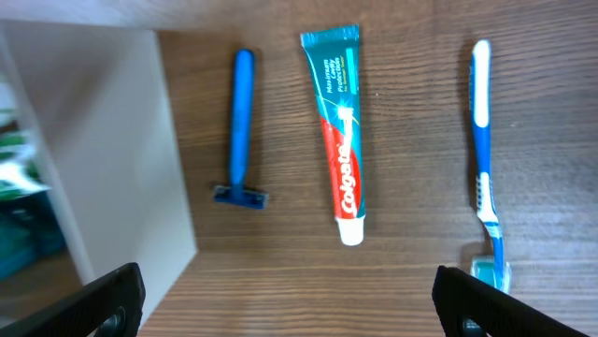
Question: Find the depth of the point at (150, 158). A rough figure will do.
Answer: 0.21 m

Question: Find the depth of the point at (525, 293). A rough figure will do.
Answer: 0.23 m

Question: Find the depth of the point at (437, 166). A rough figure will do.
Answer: 0.21 m

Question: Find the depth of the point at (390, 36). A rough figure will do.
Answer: 0.18 m

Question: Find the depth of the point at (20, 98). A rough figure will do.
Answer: 0.12 m

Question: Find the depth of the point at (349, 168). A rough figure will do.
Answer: 0.20 m

